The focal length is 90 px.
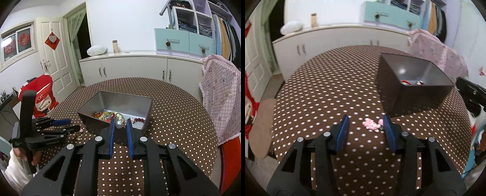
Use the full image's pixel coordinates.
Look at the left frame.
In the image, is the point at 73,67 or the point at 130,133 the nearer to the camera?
the point at 130,133

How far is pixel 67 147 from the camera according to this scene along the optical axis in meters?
0.061

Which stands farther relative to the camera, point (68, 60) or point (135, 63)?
point (68, 60)

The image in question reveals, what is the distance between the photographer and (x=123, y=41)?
1247 millimetres

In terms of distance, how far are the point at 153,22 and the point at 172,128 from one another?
1.369 m

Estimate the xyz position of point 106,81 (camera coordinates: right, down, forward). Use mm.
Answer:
(-74, -89, 484)

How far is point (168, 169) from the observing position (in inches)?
1.89

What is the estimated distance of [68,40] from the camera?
1.679 m

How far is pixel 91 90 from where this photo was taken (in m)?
0.419

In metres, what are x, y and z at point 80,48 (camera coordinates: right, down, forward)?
(-1.080, -1.355, 2.095)

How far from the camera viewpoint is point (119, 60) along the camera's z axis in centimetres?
97.0

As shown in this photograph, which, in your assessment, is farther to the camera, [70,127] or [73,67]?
[73,67]

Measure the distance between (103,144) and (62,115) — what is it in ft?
0.937

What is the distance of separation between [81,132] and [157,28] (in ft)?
3.419

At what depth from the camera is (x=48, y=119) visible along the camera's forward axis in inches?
7.47

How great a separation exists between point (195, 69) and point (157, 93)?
29.14 inches

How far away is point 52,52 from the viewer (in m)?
1.338
